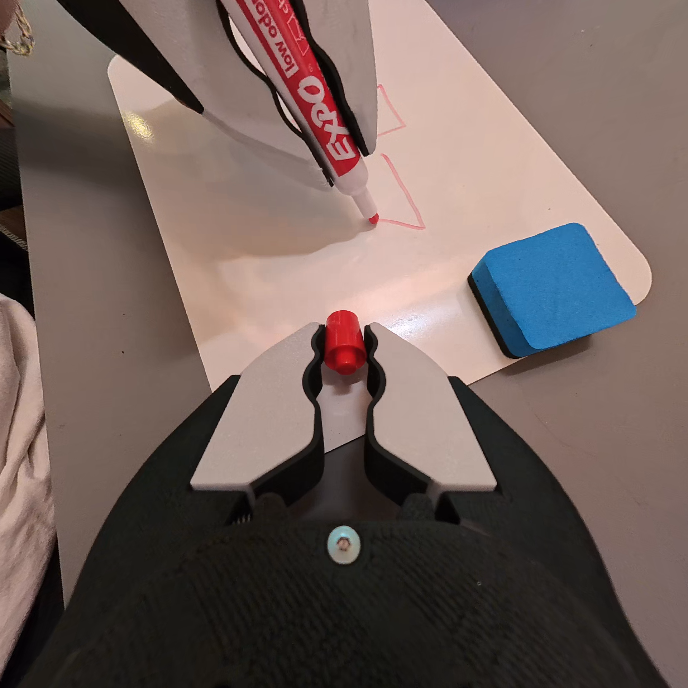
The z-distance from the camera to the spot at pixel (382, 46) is 201 mm.
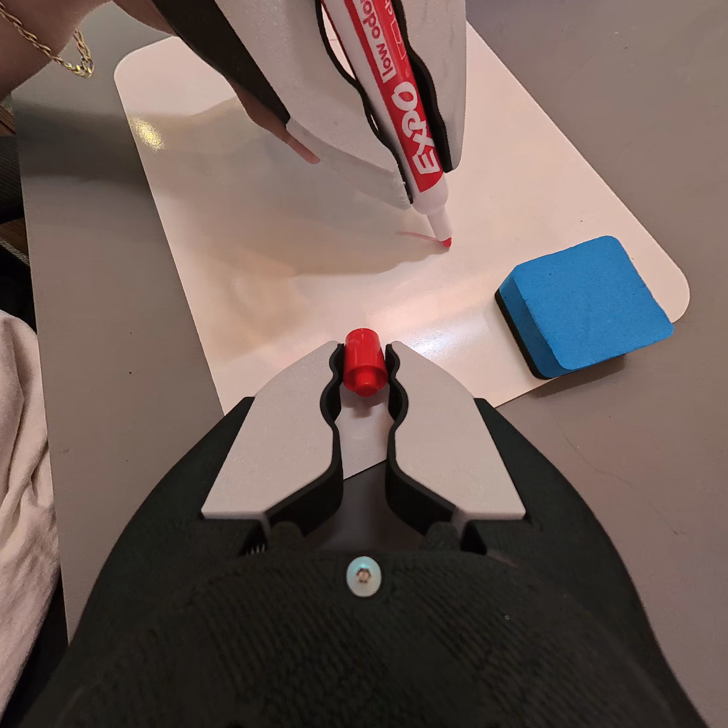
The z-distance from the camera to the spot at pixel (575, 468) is 132 mm.
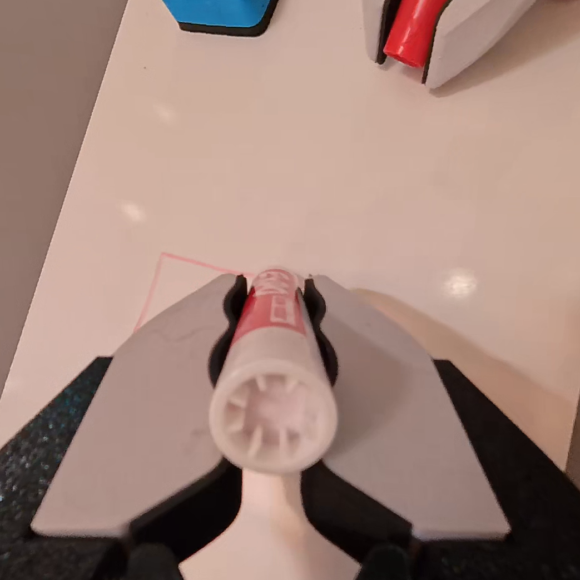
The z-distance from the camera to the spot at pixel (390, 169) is 178 mm.
